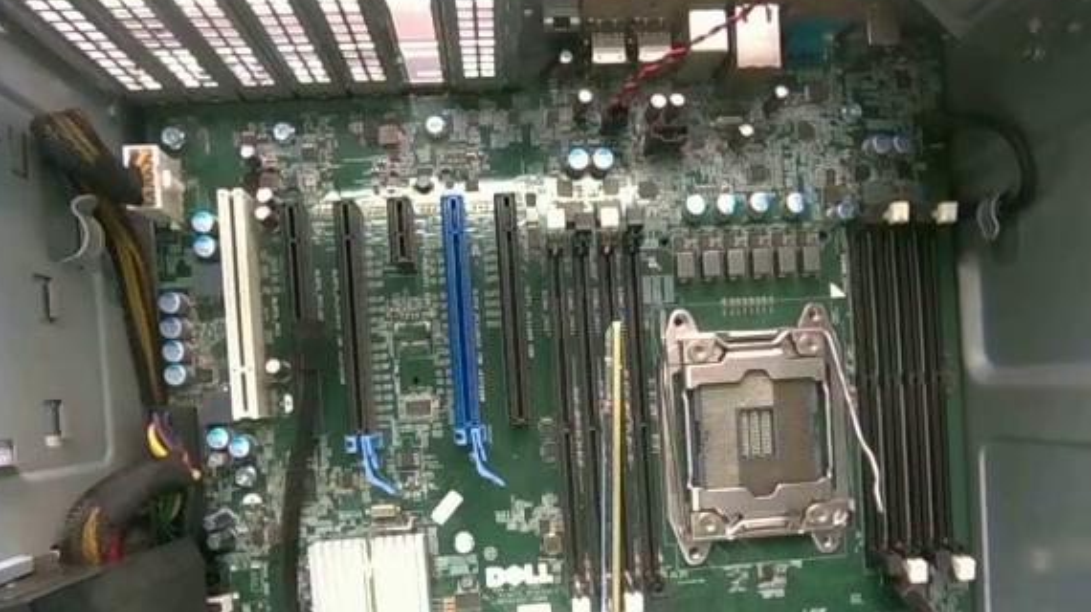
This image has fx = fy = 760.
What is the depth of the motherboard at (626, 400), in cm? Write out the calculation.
Physical size ≈ 30.6 cm
Opposite edges: (204, 429), (958, 378)
Size in pixels = √((958 − 204)² + (429 − 378)²) = 756 px
Depth = focal length × physical size / size in pixels = 760 × 30.6 / 756 = 30.8 cm
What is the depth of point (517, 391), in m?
0.30
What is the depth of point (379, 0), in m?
0.23
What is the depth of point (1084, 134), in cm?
24.7
